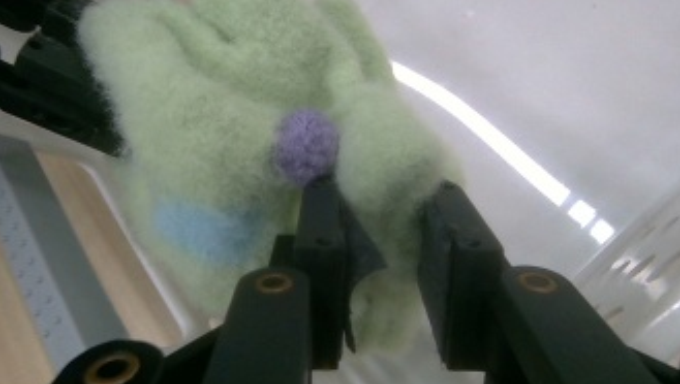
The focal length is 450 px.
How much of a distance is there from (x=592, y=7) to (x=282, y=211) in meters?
0.141

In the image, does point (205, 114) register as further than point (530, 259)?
No

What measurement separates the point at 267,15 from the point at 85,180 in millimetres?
175

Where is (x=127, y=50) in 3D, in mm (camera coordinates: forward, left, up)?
(86, 41, 28)

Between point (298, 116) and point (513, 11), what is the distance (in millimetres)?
118

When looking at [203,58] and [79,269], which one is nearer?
[203,58]

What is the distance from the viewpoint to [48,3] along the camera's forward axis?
117mm

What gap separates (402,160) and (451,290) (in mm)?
27

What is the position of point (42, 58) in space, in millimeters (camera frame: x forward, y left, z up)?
(104, 70, 32)

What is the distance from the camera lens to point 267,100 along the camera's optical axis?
0.312 feet

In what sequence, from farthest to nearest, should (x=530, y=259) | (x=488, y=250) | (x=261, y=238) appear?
1. (x=530, y=259)
2. (x=261, y=238)
3. (x=488, y=250)

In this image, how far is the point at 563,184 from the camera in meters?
0.150

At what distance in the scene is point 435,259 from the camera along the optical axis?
0.082 m

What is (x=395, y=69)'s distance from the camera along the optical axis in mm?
180

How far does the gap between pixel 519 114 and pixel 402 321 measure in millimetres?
98

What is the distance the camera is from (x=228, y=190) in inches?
3.48

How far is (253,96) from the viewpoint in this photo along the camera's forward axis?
94 mm

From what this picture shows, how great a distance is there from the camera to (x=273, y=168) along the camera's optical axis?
0.090m

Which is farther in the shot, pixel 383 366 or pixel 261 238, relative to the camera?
pixel 383 366

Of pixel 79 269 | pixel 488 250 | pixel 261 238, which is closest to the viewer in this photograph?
pixel 488 250

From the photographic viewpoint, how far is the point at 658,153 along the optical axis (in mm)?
143

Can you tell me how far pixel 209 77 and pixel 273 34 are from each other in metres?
0.016

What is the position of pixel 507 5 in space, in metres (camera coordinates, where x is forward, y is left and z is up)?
(0.170, -0.064, 0.072)
